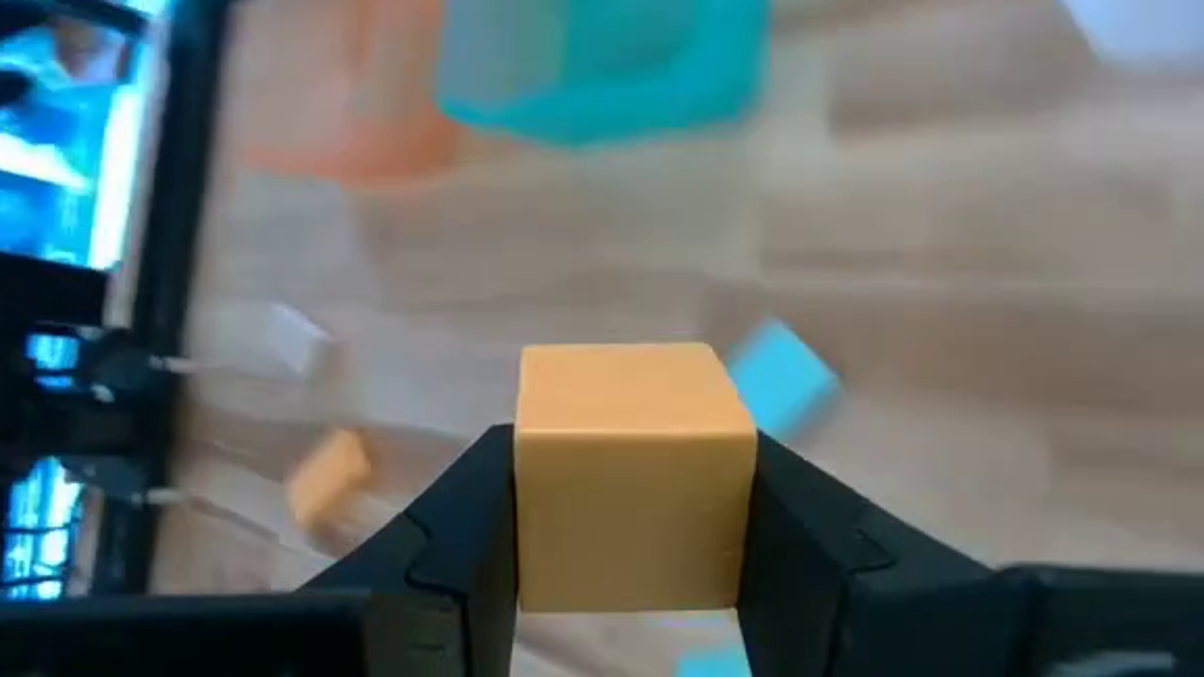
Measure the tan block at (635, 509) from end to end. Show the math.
Actual span ~ 3.9 cm
Opposite edges: (635, 346), (635, 609)
Span in the image = 609 - 346 = 263 px
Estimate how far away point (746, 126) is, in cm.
27.2
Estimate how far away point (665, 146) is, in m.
0.296
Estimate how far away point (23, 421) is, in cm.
47.8
